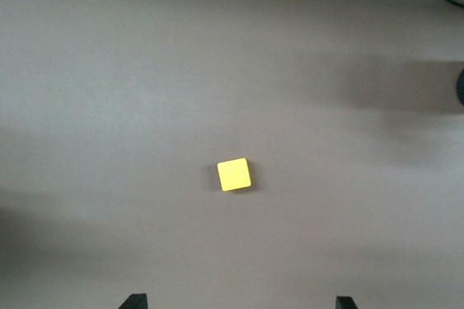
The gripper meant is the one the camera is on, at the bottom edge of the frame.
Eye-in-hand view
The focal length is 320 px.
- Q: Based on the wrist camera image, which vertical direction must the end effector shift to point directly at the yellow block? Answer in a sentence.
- Head up to aim at the yellow block.
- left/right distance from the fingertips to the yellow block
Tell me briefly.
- Maybe 4.1 centimeters to the left.
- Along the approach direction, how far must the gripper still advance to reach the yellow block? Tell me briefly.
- About 39.9 centimeters along the axis.
